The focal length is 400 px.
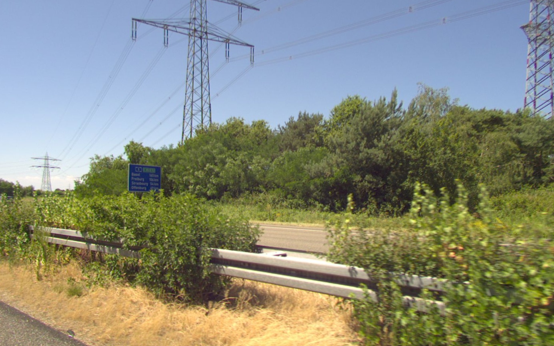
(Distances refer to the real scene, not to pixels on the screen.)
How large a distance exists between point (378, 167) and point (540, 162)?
2759cm

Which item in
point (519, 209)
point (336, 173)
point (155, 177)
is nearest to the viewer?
point (519, 209)

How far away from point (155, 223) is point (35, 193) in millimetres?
3772

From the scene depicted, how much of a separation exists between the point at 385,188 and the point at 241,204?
1211cm

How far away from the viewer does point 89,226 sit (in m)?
6.89

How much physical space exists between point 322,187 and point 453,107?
14442 mm

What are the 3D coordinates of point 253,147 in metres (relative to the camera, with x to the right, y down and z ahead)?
(-3.36, -3.32, 54.66)

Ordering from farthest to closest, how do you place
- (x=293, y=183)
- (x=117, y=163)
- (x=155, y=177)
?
(x=117, y=163)
(x=155, y=177)
(x=293, y=183)

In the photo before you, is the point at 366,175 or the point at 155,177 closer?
the point at 366,175

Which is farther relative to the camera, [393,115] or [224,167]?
[224,167]

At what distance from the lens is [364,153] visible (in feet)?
91.8

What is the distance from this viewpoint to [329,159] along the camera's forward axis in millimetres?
29563

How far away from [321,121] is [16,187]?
1908 inches

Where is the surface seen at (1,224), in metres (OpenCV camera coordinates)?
(-6.15, 1.11, 8.42)

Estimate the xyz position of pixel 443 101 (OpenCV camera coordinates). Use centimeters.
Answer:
(1368, -579, 3459)

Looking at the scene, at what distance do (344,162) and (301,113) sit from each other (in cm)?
2620

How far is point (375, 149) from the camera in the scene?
3008cm

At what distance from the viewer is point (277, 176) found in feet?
125

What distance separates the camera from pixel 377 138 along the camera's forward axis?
29.6 m

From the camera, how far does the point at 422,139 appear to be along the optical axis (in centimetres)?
2540

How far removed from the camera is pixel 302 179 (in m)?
31.2

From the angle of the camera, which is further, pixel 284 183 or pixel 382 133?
pixel 284 183

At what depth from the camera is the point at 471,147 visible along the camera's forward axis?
2878cm
